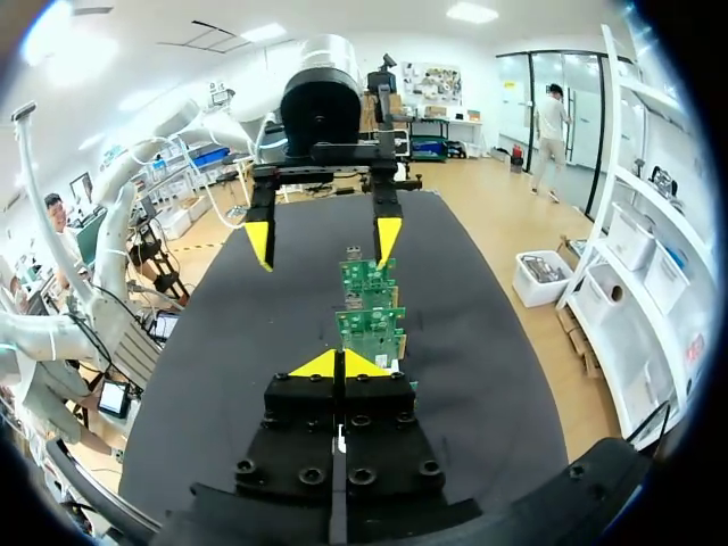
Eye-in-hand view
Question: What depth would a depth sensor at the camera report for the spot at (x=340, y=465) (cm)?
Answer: roughly 21.2 centimeters

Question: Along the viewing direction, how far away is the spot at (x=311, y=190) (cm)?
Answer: roughly 297.4 centimeters

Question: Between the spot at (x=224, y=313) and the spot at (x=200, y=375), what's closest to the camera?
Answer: the spot at (x=200, y=375)

